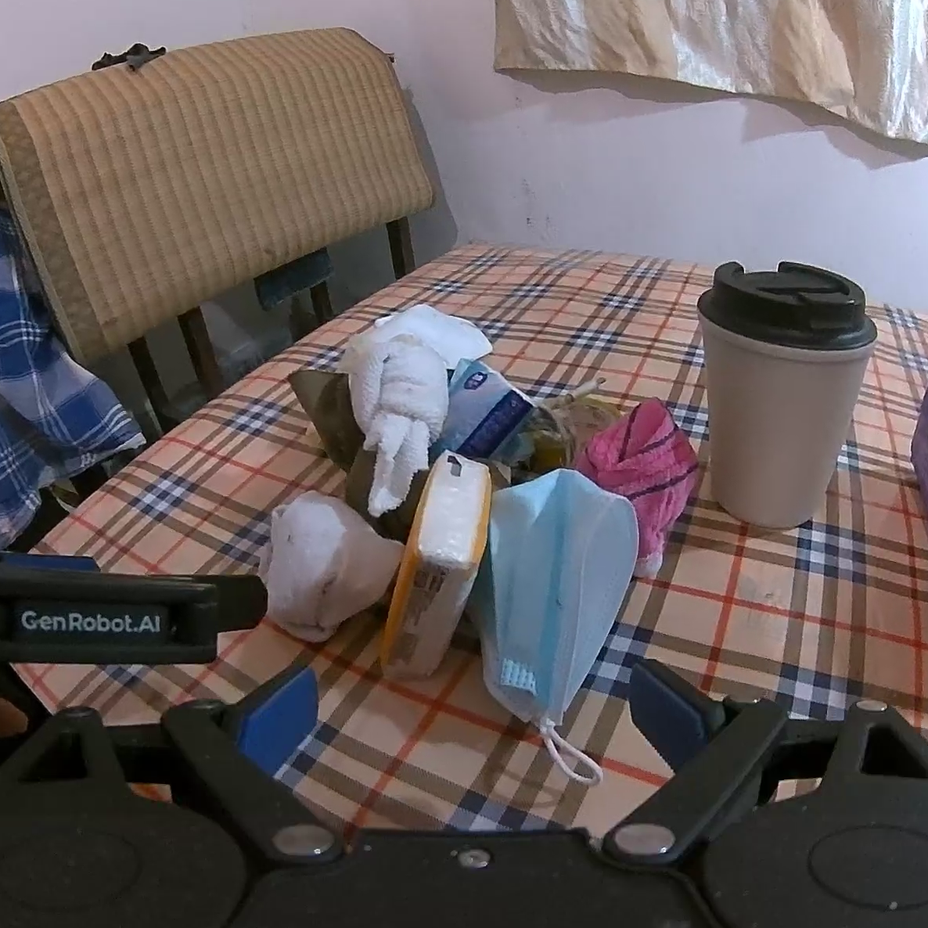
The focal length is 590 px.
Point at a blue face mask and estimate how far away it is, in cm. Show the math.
Location: (555, 577)
Edges: (530, 722), (569, 470)
Size in the image = √((569 - 530)² + (722 - 470)²) = 255 px
True size ≈ 9.4 cm
Distance from the camera = focal length × true size / size in the image = 590 × 9.4 / 255 = 21.7 cm
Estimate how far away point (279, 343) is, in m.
1.58
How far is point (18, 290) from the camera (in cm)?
57.3
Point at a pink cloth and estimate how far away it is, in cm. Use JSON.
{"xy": [642, 460], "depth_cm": 22.6}
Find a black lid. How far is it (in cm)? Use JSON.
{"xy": [798, 305], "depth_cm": 19.5}
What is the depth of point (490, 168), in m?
1.07
